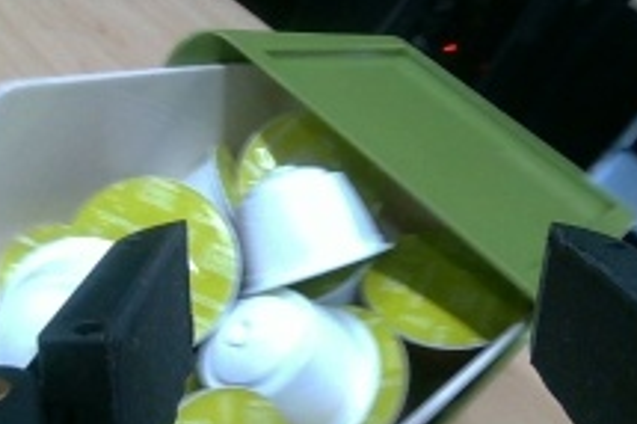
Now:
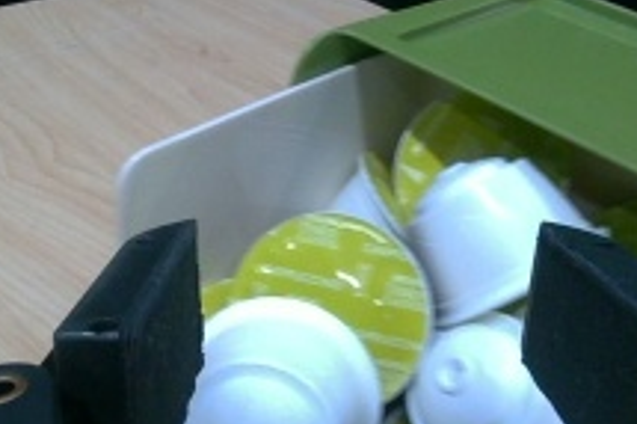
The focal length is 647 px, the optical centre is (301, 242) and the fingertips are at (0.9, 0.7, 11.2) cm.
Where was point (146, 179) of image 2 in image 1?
[11, 117]
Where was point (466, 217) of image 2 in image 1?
[283, 208]
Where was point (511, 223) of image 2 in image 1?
[317, 220]
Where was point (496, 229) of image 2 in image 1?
[304, 222]
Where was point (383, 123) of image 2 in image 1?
[239, 121]
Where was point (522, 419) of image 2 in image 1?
[289, 375]
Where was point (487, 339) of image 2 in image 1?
[276, 308]
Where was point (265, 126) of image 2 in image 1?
[135, 98]
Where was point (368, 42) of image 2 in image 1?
[239, 49]
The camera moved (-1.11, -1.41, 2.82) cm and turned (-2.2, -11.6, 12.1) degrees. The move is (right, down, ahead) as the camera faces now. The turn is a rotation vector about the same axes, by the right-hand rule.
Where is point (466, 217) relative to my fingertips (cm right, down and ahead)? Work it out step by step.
Same point in image 1: (283, 208)
Lens distortion: small
Without the rotation = (283, 208) rotated by (2.2, 11.6, -12.1) degrees = (405, 173)
Shift in x = 405 − 466 = -61 px
Pixels from centre = 405 − 301 = 104 px
Depth = (focal length × move right − pixels from centre × move ahead) ÷ shift = (647 × (-1.11) − 104 × 2.82) ÷ (-61) = (-718.17 − 293.28) ÷ (-61) = -1011.45 ÷ (-61) = 16.6 cm
Right of the camera = (x − centre x) × depth ÷ focal length = (466 − 301) × 16.6 ÷ 647 = 4.2 cm
Down from the camera = (y − centre y) × depth ÷ focal length = (217 − 242) × 16.6 ÷ 647 = -0.6 cm
Offset = (right, down, depth) − fingertips = (4.2, -0.6, 16.6) − (0.9, 0.7, 11.2) = (3.3, -1.3, 5.4) cm
Between the fingers? no
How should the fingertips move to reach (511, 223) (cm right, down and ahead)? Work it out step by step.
Same point in image 1: (317, 220)
Lens distortion: small
Without the rotation = (317, 220) rotated by (2.2, 11.6, -12.1) degrees = (442, 177)
Shift in x = 442 − 511 = -69 px
Pixels from centre = 442 − 301 = 141 px
Depth = (focal length × move right − pixels from centre × move ahead) ÷ shift = (647 × (-1.11) − 141 × 2.82) ÷ (-69) = (-718.17 − 397.62) ÷ (-69) = -1115.79 ÷ (-69) = 16.2 cm
Right of the camera = (x − centre x) × depth ÷ focal length = (511 − 301) × 16.2 ÷ 647 = 5.3 cm
Down from the camera = (y − centre y) × depth ÷ focal length = (223 − 242) × 16.2 ÷ 647 = -0.5 cm
Offset = (right, down, depth) − fingertips = (5.3, -0.5, 16.2) − (0.9, 0.7, 11.2) = (4.4, -1.2, 5.0) cm
Between the fingers? no
